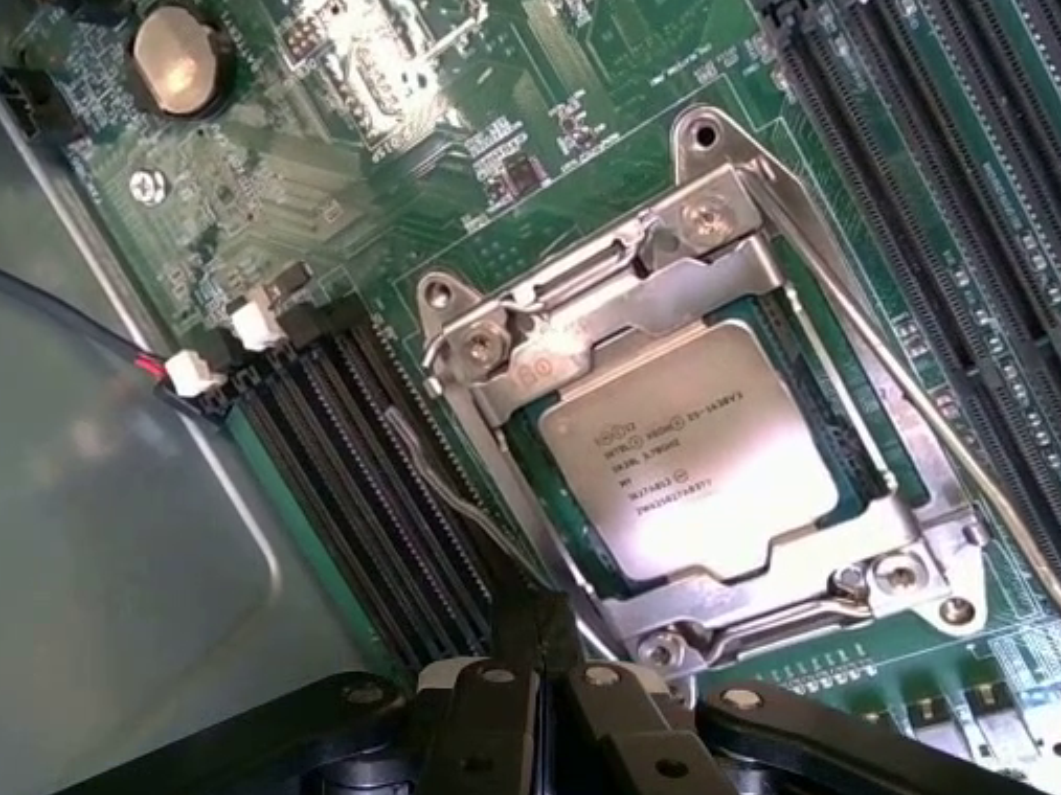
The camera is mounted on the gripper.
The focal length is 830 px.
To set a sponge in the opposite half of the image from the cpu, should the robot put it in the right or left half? Left.
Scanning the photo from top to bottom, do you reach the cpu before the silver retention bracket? No.
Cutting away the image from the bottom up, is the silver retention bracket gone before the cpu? No.
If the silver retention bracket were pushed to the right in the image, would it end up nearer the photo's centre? No.
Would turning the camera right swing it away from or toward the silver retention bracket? Toward.
